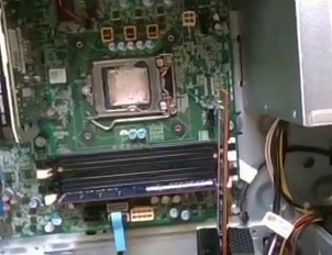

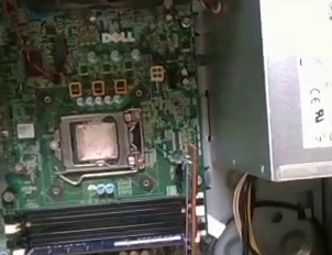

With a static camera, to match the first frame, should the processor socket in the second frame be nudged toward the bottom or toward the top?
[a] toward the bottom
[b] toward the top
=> [b]
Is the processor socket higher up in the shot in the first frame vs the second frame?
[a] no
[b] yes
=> [b]
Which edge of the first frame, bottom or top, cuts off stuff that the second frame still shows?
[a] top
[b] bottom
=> [a]
